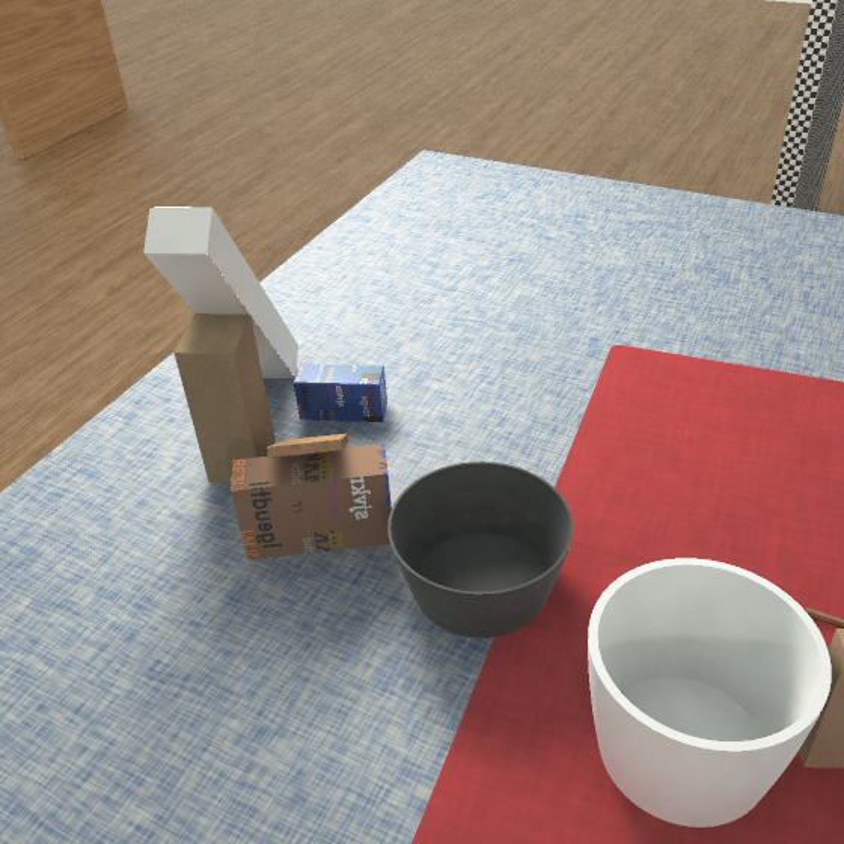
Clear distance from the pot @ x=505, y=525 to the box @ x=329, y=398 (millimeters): 134
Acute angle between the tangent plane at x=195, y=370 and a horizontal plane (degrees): 90
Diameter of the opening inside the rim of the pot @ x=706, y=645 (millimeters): 108
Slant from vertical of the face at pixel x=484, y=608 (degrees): 12
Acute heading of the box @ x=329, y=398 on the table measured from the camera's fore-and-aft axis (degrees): 81
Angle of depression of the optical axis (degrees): 39
